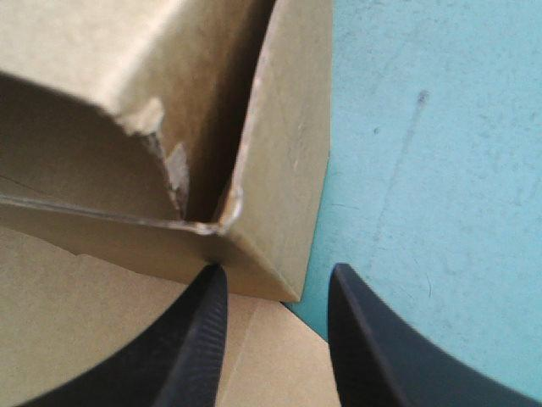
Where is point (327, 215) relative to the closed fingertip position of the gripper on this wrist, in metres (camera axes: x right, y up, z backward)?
(0.034, 0.012, -0.141)

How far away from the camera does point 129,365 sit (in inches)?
2.80

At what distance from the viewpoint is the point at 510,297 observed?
23.8cm

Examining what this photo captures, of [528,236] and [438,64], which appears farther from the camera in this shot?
[438,64]

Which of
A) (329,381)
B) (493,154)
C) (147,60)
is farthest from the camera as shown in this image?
(493,154)

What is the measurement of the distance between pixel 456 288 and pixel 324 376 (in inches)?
3.57

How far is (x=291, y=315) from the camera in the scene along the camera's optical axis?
0.811ft

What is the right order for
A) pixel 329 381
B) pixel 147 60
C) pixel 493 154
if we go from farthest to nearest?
pixel 493 154 → pixel 329 381 → pixel 147 60

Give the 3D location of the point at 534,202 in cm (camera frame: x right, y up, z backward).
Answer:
(15.7, -1.1, -25.1)

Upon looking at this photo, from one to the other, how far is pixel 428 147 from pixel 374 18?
0.102 meters

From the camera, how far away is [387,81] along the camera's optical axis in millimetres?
284

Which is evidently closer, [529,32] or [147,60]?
[147,60]

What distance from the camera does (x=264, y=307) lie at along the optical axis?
249 mm

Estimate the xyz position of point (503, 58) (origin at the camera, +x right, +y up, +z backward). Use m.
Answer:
(0.154, 0.083, -0.279)

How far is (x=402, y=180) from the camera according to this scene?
0.264 meters

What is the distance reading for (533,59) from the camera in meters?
0.276

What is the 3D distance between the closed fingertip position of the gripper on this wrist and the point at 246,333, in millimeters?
137

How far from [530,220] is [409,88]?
0.358ft

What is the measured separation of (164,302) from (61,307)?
65 millimetres

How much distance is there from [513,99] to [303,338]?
7.87 inches

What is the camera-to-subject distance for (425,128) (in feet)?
0.892

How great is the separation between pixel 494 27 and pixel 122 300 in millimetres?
302

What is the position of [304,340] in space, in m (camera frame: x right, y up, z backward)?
(0.020, -0.090, -0.243)

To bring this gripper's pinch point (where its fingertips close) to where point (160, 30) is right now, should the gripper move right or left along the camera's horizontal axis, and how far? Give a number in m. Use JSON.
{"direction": "left", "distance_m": 0.018}

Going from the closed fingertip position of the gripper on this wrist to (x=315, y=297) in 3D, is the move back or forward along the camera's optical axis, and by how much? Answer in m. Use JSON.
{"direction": "forward", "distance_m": 0.128}

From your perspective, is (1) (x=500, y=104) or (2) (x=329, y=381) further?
(1) (x=500, y=104)

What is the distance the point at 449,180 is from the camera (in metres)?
0.261
